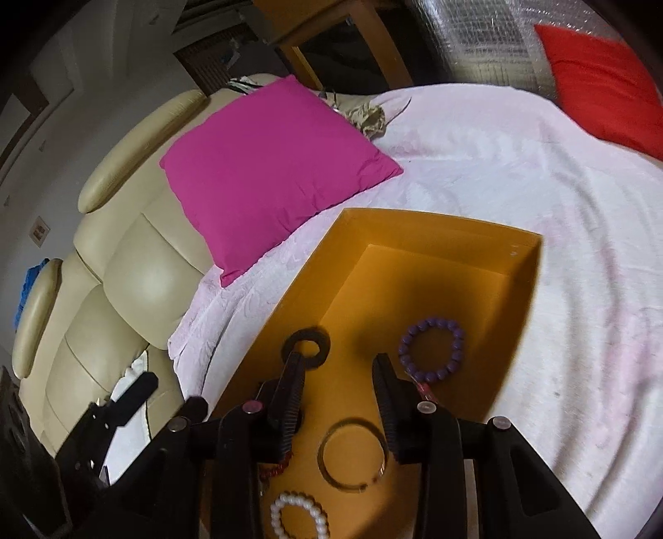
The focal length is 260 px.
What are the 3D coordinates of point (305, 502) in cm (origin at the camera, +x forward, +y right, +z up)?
(16.8, -2.7, -18.6)

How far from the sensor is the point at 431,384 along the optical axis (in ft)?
0.59

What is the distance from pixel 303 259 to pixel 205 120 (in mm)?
396

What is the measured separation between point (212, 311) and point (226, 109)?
16.73 inches

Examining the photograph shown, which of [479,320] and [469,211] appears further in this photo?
[469,211]

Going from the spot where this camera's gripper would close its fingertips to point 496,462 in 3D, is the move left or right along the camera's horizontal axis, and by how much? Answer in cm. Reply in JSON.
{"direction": "right", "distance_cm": 4.6}

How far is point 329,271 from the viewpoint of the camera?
271 mm

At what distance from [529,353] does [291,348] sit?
22.6 cm

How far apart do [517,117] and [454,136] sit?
13.7 cm

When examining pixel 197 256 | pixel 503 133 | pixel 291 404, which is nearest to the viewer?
pixel 291 404

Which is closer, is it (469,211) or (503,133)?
(469,211)

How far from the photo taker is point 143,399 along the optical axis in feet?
0.47

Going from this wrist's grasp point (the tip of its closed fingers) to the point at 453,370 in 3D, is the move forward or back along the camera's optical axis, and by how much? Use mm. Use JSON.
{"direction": "forward", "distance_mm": 44}

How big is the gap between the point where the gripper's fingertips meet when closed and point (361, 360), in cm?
10.2

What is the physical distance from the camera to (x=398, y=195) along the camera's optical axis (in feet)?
1.19

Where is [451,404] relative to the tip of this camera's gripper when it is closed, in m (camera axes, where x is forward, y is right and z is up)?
(0.034, 0.085, -0.046)

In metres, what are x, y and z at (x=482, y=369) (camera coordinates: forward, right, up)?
(0.163, 0.111, -0.058)

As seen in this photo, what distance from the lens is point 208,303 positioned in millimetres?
458

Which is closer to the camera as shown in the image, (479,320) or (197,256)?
(479,320)

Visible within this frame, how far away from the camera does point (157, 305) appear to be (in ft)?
1.56

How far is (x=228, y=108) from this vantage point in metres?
0.40

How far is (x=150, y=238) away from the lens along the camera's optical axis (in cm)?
46.0

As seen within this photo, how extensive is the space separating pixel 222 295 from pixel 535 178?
55.8 cm

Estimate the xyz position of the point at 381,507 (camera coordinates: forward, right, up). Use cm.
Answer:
(14.3, 3.6, -16.6)

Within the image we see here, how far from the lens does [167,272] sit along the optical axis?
0.47 meters

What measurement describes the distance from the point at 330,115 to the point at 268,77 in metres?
0.56

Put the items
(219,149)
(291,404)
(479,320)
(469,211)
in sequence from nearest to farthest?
(291,404) < (479,320) < (469,211) < (219,149)
